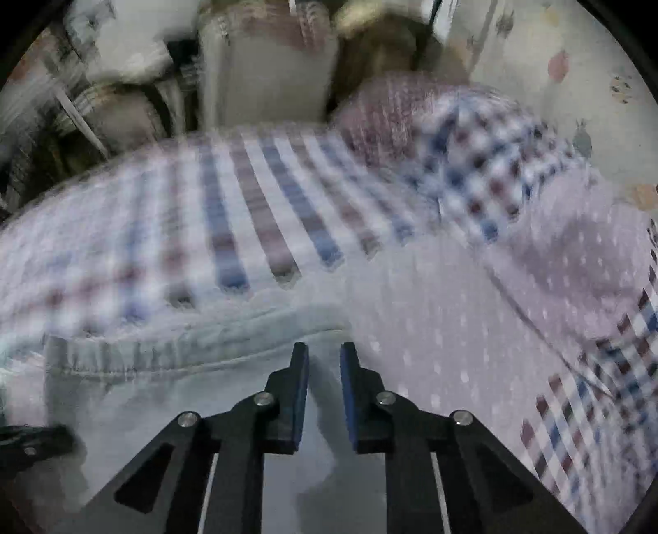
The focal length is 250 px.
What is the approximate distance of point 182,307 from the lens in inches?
6.92

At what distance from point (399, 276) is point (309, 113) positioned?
2.525ft

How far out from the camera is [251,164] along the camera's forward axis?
317 mm

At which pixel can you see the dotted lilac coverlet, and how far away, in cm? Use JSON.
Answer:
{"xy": [432, 321], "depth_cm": 21.6}

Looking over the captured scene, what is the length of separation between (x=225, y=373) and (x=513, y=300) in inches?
12.90

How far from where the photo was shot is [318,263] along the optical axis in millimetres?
233

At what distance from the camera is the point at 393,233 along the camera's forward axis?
0.282m

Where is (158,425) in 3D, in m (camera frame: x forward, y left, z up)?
(0.119, 0.108, -0.091)

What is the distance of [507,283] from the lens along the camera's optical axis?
0.275m

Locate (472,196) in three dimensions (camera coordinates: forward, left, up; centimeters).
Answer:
(34.1, -23.9, 14.2)

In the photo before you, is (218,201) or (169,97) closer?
(218,201)

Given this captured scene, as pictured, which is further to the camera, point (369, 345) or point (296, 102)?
point (296, 102)

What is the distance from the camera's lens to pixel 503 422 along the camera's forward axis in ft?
0.528

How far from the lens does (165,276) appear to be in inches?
7.43

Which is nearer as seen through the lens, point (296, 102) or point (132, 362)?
point (132, 362)

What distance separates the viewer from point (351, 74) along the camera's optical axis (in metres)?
0.670

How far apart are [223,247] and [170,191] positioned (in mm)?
130
